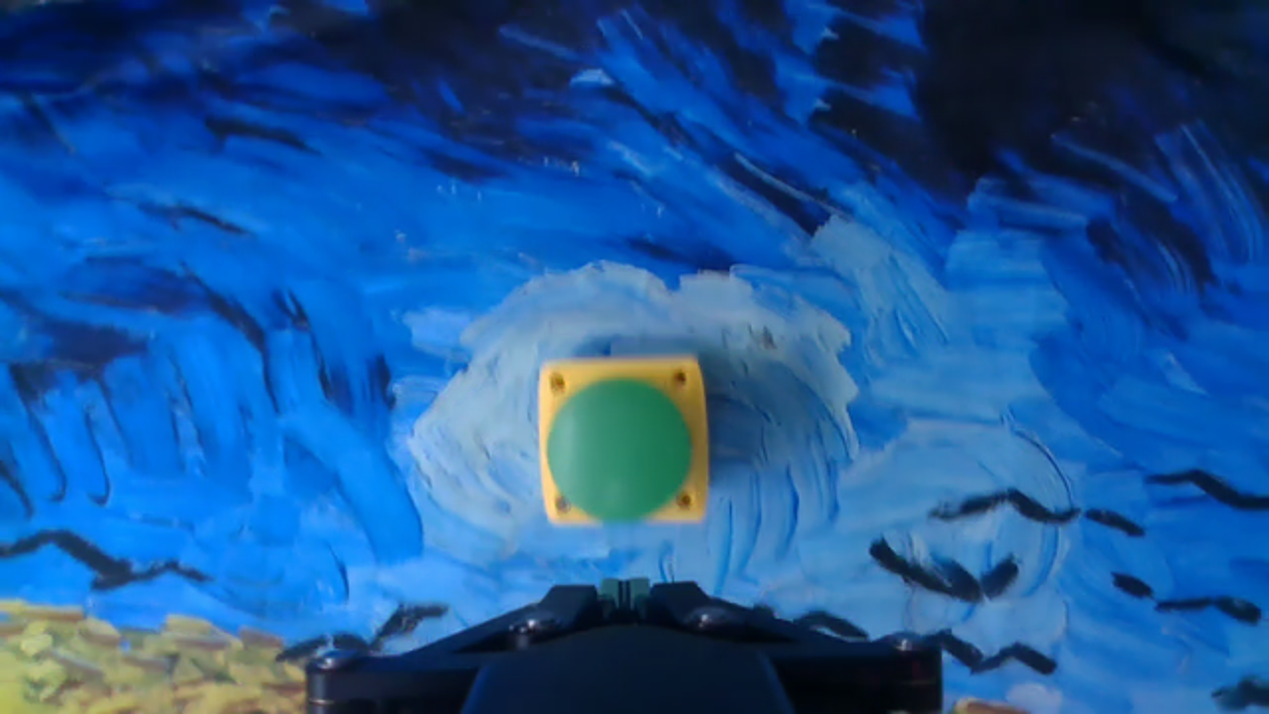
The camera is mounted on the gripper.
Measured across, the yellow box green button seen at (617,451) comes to 56 millimetres.
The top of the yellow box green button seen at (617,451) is 85 millimetres above the tabletop.
